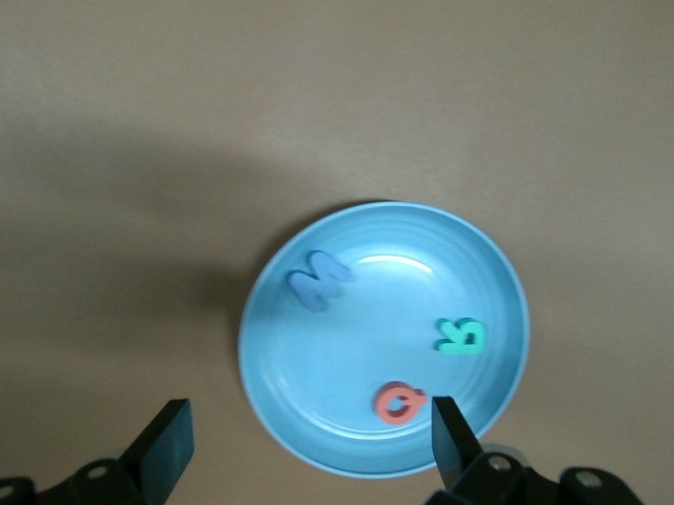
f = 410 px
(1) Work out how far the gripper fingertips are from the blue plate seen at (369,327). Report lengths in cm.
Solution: 13.1 centimetres
